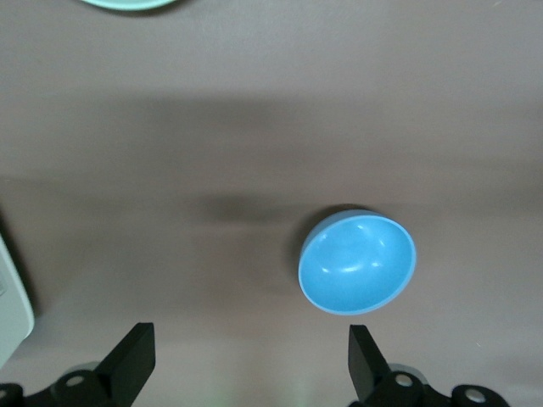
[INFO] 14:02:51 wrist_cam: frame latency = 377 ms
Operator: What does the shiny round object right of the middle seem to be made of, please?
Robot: It seems to be made of glossy plastic.
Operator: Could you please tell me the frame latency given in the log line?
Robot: The frame latency in the log line is 377 ms.
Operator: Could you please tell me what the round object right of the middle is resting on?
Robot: It is resting on a plain greyish surface.
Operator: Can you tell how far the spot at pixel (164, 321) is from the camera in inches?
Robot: 17.5 in
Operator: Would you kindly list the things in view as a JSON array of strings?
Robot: ["blue bowl", "black gripper fingers", "pale mint object with a rounded corner at the left edge", "mint-green curved object at the top edge"]
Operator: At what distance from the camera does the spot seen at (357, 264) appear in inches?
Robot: 16.4 in
